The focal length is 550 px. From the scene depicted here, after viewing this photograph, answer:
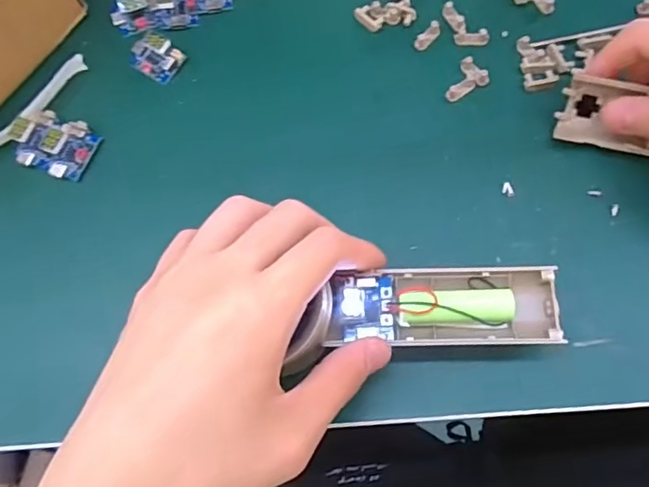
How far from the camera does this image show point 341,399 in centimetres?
21.9

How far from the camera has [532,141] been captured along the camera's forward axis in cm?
29.0

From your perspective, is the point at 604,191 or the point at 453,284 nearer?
the point at 453,284

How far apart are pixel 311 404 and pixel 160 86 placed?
0.21m

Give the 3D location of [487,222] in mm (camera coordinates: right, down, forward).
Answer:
(86, -11, 283)

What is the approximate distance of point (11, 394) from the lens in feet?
1.02

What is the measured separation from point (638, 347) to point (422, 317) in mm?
115

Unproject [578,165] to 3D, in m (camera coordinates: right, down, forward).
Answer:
(0.136, -0.042, 0.284)

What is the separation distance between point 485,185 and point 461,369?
0.10 meters

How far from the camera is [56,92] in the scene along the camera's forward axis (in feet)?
1.08

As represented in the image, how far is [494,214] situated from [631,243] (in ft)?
0.23

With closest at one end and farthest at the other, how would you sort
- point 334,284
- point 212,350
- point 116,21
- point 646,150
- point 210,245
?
point 212,350, point 210,245, point 334,284, point 646,150, point 116,21

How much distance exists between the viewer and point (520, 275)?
247 mm

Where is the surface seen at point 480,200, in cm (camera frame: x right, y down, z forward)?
(8.3, -2.3, 28.7)

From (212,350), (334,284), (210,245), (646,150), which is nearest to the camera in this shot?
(212,350)

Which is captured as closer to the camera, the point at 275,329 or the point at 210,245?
the point at 275,329

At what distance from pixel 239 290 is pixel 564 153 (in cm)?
19.2

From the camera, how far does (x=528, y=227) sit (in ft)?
0.92

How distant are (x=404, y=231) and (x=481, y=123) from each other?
0.08 meters

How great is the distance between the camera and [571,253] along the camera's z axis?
27.5 centimetres

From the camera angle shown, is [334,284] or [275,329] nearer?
[275,329]

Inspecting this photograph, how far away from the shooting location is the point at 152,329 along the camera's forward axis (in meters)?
0.20

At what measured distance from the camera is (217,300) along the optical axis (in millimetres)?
200
